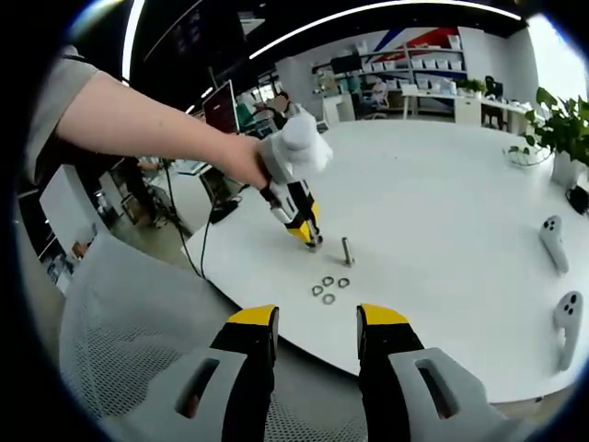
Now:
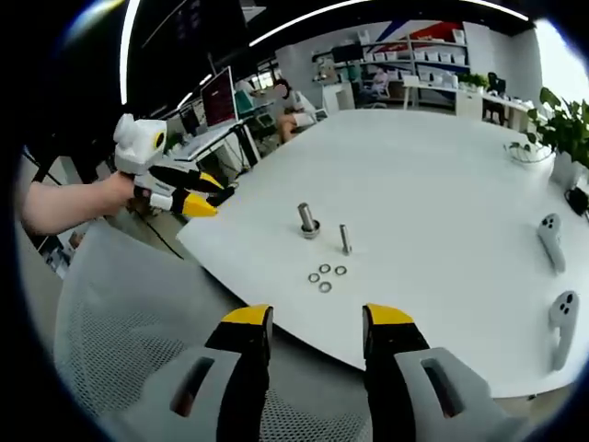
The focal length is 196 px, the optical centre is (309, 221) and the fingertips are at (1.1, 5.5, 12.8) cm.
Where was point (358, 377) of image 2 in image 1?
[356, 383]
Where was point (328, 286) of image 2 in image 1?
[332, 298]
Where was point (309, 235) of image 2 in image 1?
[312, 249]
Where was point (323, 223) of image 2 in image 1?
[326, 237]
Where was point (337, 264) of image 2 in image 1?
[340, 276]
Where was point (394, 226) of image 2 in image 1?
[396, 236]
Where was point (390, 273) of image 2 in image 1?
[393, 283]
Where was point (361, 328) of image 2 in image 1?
[355, 329]
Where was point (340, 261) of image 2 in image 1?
[342, 274]
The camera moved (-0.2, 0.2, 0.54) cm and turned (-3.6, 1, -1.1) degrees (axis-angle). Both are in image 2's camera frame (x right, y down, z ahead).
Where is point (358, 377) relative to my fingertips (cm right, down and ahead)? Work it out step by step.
In image 1: (356, 383)
Lens distortion: too large to triangulate
Depth ≈ 17.3 cm
Right of the camera ≈ 5.9 cm
Down from the camera ≈ 18.7 cm
From the fingertips = (right, down, depth) - fingertips = (5.9, 18.7, 17.3) - (1.1, 5.5, 12.8) = (4.8, 13.2, 4.5) cm
Would closing now pinch that exact spot? no
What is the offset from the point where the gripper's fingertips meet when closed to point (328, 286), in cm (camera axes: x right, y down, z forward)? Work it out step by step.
In image 1: (332, 298)
Lens distortion: small
Without the rotation = (332, 298) rotated by (3.6, -1, 1.1) degrees = (327, 284)
Parallax in y = 284 - 286 = -2 px, too small to triangulate
Depth ≈ 27.9 cm
Right of the camera ≈ 2.9 cm
Down from the camera ≈ 9.7 cm
From the fingertips = (right, down, depth) - fingertips = (2.9, 9.7, 27.9) - (1.1, 5.5, 12.8) = (1.8, 4.2, 15.1) cm
Would closing now pinch that exact spot? no
